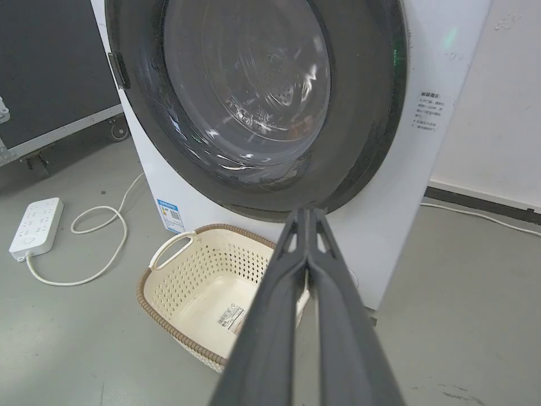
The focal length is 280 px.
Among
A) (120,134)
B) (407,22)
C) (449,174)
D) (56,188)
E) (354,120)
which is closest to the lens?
(407,22)

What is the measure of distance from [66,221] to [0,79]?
1.557 feet

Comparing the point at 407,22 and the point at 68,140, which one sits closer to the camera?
the point at 407,22

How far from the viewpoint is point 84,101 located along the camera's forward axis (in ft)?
3.750

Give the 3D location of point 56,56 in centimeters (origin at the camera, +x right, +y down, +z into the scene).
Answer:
(-74.5, -50.9, 100.1)

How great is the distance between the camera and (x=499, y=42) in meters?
0.633

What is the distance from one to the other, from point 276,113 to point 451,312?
1.982 ft

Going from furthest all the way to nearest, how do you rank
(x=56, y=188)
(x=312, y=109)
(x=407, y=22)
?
(x=56, y=188)
(x=312, y=109)
(x=407, y=22)

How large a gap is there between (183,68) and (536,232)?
1.086 metres

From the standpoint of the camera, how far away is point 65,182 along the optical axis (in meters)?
1.127

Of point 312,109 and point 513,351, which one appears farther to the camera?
point 513,351

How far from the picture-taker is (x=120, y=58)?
0.494 m

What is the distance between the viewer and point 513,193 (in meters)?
0.794

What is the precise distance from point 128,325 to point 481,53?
110.5 centimetres

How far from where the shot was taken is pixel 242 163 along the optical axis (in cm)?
53.4

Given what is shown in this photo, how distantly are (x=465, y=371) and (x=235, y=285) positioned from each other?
21.10 inches

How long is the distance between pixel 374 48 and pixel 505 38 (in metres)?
0.640

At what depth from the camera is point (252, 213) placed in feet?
1.767

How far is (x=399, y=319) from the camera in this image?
1.999 feet

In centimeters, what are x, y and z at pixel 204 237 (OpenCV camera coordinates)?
(-14.9, 7.8, 65.5)

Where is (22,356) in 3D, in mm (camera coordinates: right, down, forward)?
(-516, 319, 600)

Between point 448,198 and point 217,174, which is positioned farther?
point 448,198

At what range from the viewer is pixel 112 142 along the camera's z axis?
1400mm
